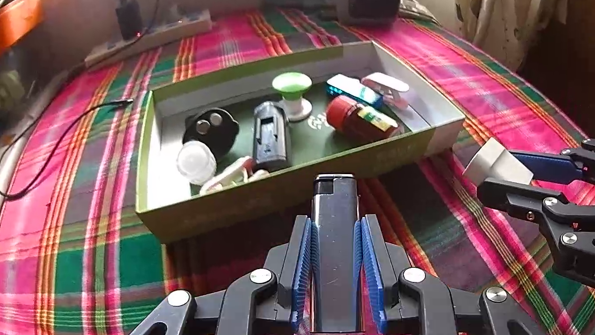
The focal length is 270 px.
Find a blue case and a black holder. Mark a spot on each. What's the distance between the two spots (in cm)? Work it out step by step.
Blue case: at (354, 89), depth ≈ 24.8 cm
Black holder: at (268, 135), depth ≈ 19.1 cm
Difference across the image ≈ 8.0 cm
Depth difference = 24.8 - 19.1 = 5.7 cm
Distance = sqrt(difference across the image^2 + depth difference^2) = sqrt(8.0^2 + 5.7^2) = 9.8 cm
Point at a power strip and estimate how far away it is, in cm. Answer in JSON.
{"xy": [153, 36], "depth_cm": 36.1}
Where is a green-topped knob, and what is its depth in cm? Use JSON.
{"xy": [292, 87], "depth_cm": 21.9}
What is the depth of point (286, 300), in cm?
7.0
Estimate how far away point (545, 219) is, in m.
0.10
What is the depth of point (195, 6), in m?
0.45
